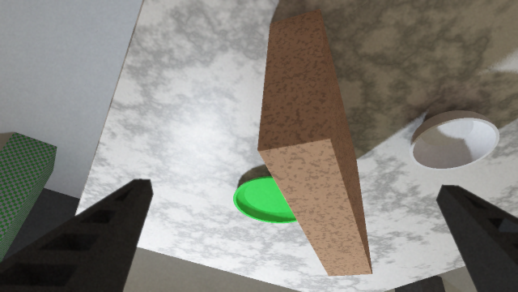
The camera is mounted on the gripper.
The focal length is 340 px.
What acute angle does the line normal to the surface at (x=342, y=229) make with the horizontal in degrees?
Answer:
90 degrees
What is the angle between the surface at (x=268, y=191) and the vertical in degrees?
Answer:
90 degrees
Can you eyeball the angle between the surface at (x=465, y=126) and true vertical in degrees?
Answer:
90 degrees
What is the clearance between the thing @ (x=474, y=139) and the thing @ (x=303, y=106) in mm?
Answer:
66 millimeters
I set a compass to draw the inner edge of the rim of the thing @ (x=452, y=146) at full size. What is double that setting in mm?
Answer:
89 millimeters
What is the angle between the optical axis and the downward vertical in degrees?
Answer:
50 degrees
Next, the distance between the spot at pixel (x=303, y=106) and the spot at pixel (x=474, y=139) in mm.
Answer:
300 millimeters
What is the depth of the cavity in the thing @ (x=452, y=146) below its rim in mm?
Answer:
27 millimeters
